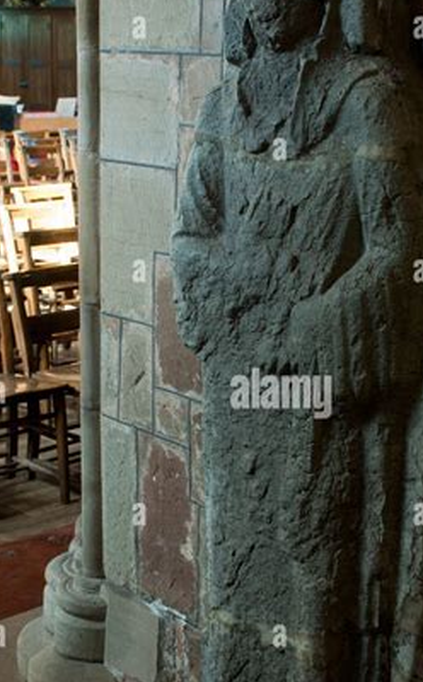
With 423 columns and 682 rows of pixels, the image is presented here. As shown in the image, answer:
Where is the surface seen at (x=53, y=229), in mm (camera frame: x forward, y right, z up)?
(5534, -685, 483)

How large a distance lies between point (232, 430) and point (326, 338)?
0.99ft

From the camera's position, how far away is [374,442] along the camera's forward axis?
2.05 meters

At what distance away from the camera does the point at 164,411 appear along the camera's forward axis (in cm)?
265

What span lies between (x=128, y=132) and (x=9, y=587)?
182cm

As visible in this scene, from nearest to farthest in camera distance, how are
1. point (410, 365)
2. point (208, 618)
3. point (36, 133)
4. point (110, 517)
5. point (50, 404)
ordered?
point (410, 365) → point (208, 618) → point (110, 517) → point (50, 404) → point (36, 133)

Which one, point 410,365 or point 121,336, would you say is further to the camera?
point 121,336

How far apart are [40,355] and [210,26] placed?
3238mm

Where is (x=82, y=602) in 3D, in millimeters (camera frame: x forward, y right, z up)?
(2973, -309, -627)

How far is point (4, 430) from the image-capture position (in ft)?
19.5

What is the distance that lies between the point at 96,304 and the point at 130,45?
0.59 metres

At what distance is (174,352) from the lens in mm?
2600

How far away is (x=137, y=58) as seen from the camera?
103 inches

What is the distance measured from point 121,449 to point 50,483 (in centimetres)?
231

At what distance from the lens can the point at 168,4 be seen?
251 centimetres

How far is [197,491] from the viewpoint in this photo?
2.59 meters

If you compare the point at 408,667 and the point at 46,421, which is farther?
the point at 46,421

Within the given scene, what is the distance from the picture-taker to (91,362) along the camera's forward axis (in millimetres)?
2902

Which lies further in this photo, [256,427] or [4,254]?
[4,254]

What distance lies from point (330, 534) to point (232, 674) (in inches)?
15.5

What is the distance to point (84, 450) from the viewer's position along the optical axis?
3034 millimetres

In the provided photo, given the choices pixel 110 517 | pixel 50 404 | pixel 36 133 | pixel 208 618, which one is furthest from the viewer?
pixel 36 133

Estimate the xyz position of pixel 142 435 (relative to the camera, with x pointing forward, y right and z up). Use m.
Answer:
(2.72, -0.15, -0.21)
